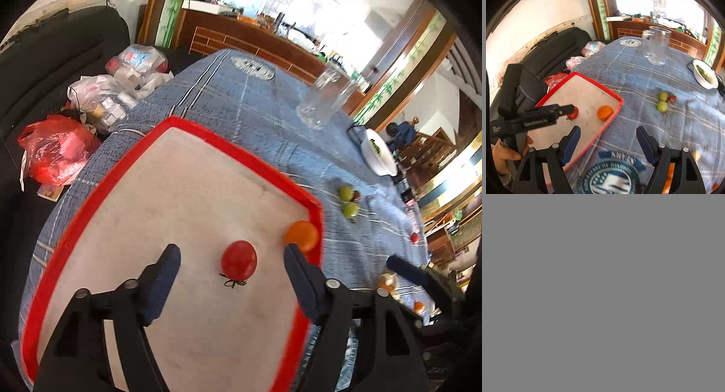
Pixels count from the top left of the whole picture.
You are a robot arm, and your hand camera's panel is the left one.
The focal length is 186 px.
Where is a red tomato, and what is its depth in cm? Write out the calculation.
Pixel: (239, 260)
Edge pixels: (220, 262), (257, 265)
Size in pixels = √((257 - 220)² + (265 - 262)²) = 37 px
Real size ≈ 2.9 cm
Depth = focal length × real size / size in pixels = 186 × 2.9 / 37 = 14.6 cm
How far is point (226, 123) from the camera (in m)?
0.222
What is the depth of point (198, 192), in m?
0.177
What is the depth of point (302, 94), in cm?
44.1
